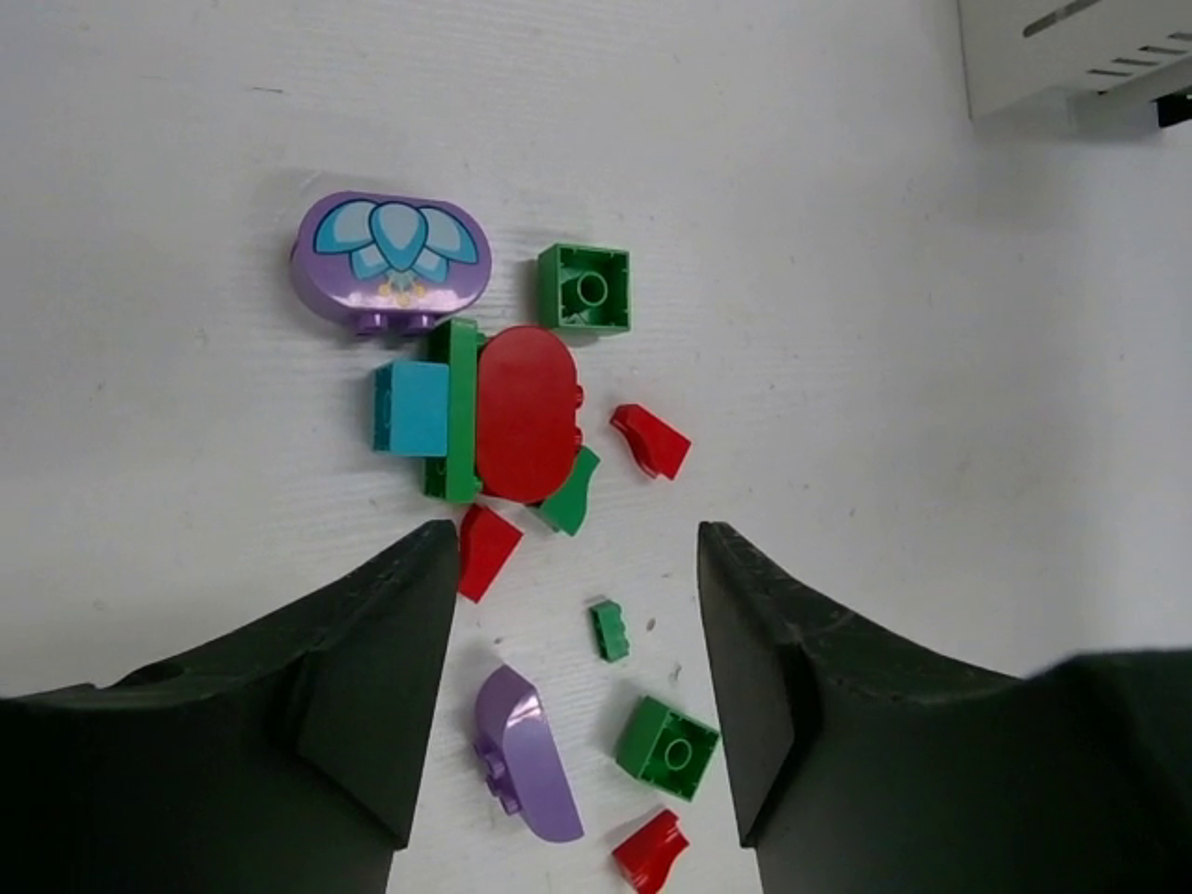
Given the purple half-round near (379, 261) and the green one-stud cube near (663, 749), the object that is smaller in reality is the green one-stud cube.
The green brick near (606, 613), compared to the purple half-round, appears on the right side in the image.
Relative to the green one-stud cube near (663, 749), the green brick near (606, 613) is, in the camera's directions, 2cm left, 6cm up and 0cm forward.
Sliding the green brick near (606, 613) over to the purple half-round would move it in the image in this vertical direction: up.
